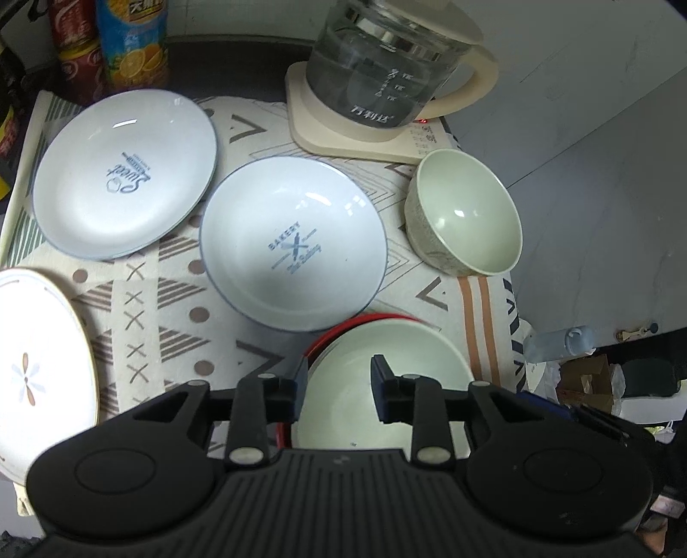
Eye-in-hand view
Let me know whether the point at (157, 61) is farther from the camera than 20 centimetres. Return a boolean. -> True
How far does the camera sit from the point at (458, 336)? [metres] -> 0.353 metres.
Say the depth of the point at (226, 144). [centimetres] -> 31.1 centimetres.
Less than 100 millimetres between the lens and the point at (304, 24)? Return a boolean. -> False
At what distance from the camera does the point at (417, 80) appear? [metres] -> 0.256 metres.
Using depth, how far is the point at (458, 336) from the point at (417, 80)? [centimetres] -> 28.2 centimetres.
